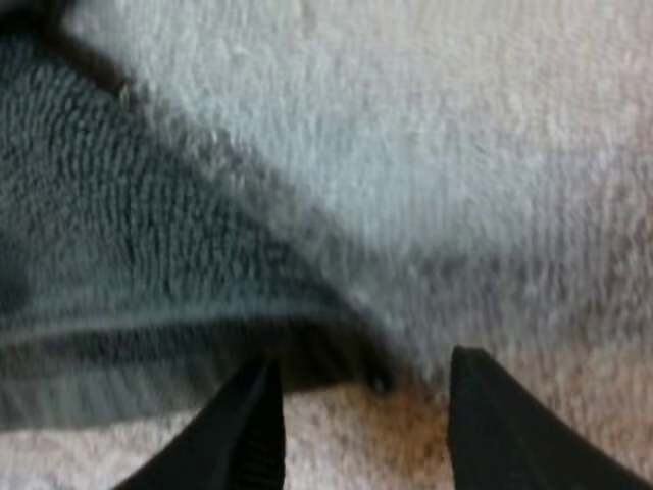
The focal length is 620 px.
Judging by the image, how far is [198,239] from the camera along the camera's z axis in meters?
0.130

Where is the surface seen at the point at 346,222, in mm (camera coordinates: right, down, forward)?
(3, -7, 124)

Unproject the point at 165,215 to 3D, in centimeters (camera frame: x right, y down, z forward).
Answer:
(-3.5, -0.8, 13.1)

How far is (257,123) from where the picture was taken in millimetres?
126

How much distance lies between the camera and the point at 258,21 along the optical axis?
0.122 metres

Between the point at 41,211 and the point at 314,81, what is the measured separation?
0.066 metres

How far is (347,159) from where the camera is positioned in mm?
122

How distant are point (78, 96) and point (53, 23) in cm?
1.8

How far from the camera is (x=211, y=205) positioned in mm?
132

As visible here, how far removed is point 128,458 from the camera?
0.157 meters

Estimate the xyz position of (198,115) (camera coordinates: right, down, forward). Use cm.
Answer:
(-2.8, -2.9, 12.8)

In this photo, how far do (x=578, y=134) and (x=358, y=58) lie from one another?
42mm

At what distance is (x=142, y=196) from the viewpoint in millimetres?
131

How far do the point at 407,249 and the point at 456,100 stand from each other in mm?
29

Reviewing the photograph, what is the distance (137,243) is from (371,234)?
50 millimetres

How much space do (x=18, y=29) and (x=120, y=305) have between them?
2.41 inches

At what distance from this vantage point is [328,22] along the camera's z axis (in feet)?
0.389

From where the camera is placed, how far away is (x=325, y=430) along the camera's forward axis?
0.457 ft
